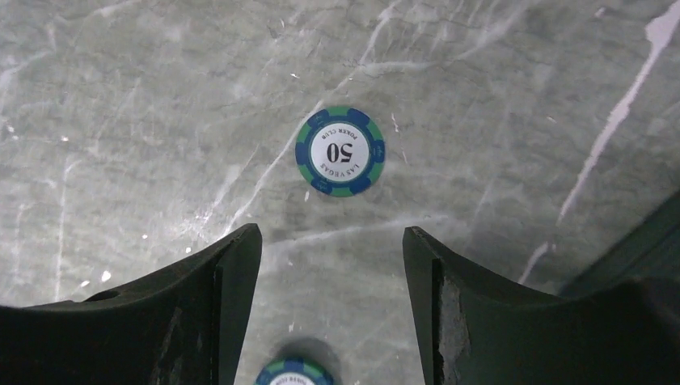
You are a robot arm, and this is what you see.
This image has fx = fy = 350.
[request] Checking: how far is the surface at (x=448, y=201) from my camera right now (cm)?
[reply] 16 cm.
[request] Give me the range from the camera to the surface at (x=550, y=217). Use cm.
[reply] 16 cm.
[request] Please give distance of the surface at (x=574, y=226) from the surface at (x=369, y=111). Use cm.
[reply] 11 cm.
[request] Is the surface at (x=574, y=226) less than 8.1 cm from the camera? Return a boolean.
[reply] False
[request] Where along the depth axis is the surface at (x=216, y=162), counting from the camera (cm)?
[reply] 17 cm.
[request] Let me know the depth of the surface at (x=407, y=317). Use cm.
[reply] 17 cm.
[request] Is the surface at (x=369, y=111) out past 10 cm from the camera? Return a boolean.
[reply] True
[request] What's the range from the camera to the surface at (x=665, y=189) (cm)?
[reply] 15 cm.
